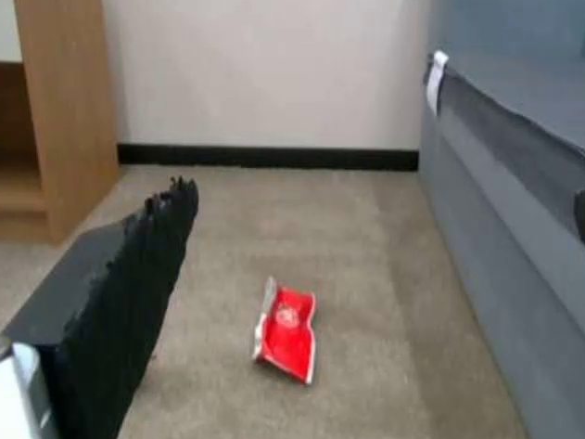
Judging from the image, how far is the red wrapper at 288,328 from point 352,77, in m? Leave out the unit.
0.704
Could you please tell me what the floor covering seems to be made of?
The floor seems to be covered in beige carpet.
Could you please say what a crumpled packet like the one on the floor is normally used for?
A packet like that is normally used to hold a product such as a snack.
Camera distance of the red wrapper at 288,328, in m? Leave out the unit.
0.716
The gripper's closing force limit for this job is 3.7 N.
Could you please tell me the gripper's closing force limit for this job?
The closing force limit for this job is 3.7 N.
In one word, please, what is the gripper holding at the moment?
Nothing
